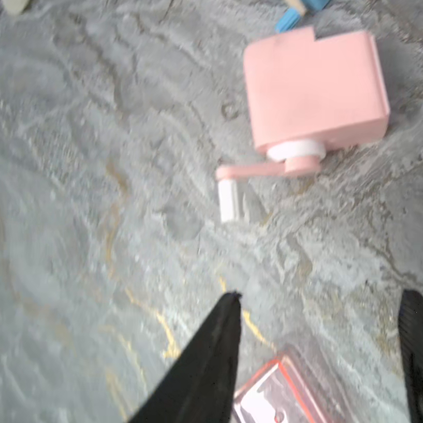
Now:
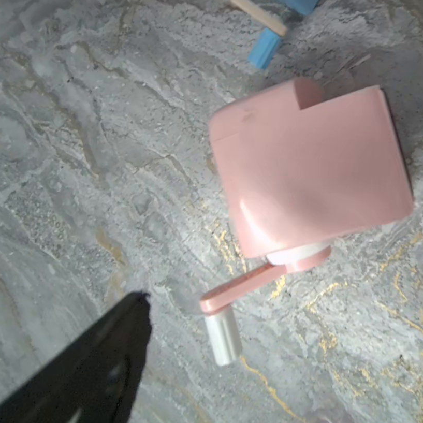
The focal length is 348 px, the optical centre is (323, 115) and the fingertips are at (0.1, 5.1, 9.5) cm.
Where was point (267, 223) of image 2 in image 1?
[278, 116]
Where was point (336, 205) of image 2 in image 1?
[332, 108]
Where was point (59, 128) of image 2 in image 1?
[96, 74]
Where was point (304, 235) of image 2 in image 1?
[305, 128]
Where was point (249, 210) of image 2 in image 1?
[267, 108]
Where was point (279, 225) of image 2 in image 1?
[287, 119]
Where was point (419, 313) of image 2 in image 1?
[384, 242]
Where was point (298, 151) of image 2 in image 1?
[309, 68]
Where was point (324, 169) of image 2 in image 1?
[326, 82]
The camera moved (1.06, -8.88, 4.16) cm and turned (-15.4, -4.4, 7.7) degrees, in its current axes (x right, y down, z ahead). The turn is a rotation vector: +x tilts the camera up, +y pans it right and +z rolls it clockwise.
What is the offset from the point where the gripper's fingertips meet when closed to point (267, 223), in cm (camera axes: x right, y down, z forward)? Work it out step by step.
In image 1: (278, 116)
Lens distortion: small
With the camera's turn undone = (278, 116) rotated by (15.4, 4.4, -7.7) degrees = (298, 25)
Shift in y = 25 - 223 = -198 px
Pixels from centre = 25 - 115 = -90 px
Depth = (focal length * move down - pixels from centre * move ahead) / shift = (348 * (-8.88) - (-90) * 4.16) / (-198) = (-3090.24 - (-374.4)) / (-198) = -2715.84 / (-198) = 13.7 cm
Right of the camera: about -2.2 cm
Down from the camera: about 4.0 cm
From the fingertips = (right, down, depth) - fingertips = (-2.2, 4.0, 13.7) - (0.1, 5.1, 9.5) = (-2.3, -1.1, 4.2) cm
Is that point where the fingertips would close? no
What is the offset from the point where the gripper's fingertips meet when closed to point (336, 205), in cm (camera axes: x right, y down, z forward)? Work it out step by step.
In image 1: (332, 108)
Lens distortion: small
With the camera's turn undone = (332, 108) rotated by (15.4, 4.4, -7.7) degrees = (352, 8)
Shift in y = 8 - 205 = -197 px
Pixels from centre = 8 - 115 = -107 px
Depth = (focal length * move down - pixels from centre * move ahead) / shift = (348 * (-8.88) - (-107) * 4.16) / (-197) = (-3090.24 - (-445.12)) / (-197) = -2645.12 / (-197) = 13.4 cm
Right of the camera: about 0.5 cm
Down from the camera: about 3.2 cm
From the fingertips = (right, down, depth) - fingertips = (0.5, 3.2, 13.4) - (0.1, 5.1, 9.5) = (0.4, -1.9, 3.9) cm
Is that point where the fingertips would close? no
